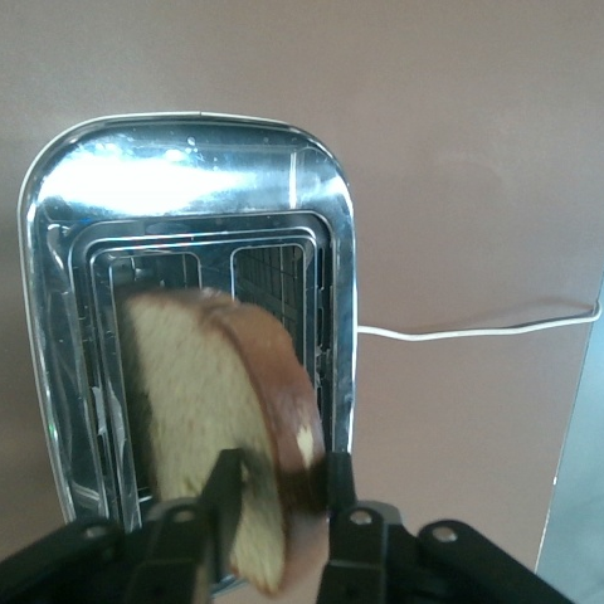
Work out how the tool tip must move in its own frame to touch the boxy chrome toaster.
[A] left: 5 cm, then down: 10 cm, then forward: 5 cm
[B] right: 5 cm, then up: 10 cm, then forward: 5 cm
[C] right: 5 cm, then down: 10 cm, then forward: 5 cm
[D] left: 5 cm, then up: 10 cm, then forward: 5 cm
-> [D]
Work out how the tool tip must move in its own frame to touch the bread.
[A] left: 3 cm, then down: 3 cm, then forward: 1 cm
[B] right: 3 cm, then down: 3 cm, then forward: 1 cm
[C] right: 3 cm, then up: 3 cm, then forward: 1 cm
[D] left: 3 cm, then up: 3 cm, then forward: 1 cm
-> [D]
